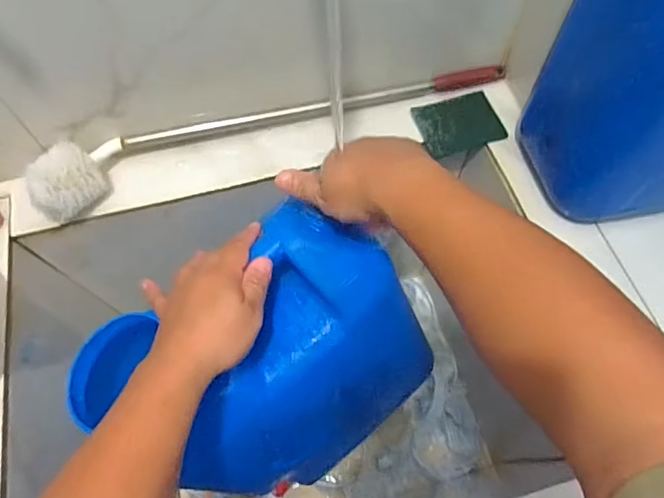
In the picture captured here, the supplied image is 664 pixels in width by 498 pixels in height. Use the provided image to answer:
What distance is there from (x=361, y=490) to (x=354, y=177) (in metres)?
0.615

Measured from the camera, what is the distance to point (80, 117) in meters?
0.574

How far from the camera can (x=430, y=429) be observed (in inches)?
33.66

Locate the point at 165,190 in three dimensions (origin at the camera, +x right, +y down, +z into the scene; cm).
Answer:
(-20.8, -7.4, 62.2)

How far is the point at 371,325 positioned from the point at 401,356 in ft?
0.352

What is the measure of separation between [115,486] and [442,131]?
0.519 metres

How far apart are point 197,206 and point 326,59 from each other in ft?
0.780

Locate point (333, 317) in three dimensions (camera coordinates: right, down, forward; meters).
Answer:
(0.002, 0.068, 0.493)

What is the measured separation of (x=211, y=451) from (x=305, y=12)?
0.447 m

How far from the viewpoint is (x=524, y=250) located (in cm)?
29.2

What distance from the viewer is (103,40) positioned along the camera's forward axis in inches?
19.51

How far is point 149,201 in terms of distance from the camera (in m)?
0.617

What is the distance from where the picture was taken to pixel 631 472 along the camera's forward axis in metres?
0.226

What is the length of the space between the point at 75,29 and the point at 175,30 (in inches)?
3.64

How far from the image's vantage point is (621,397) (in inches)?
9.09

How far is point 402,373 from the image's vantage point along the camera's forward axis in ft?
2.082

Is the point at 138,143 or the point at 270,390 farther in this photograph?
the point at 138,143

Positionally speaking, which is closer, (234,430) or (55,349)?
(234,430)

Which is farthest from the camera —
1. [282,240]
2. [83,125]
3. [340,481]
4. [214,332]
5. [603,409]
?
[340,481]

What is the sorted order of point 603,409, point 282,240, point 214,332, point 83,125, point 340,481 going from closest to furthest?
point 603,409
point 214,332
point 282,240
point 83,125
point 340,481

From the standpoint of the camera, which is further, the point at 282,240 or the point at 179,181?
the point at 179,181

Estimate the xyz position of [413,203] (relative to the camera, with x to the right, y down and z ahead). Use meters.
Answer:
(0.058, -0.033, 0.354)

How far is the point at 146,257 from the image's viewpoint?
2.094 feet
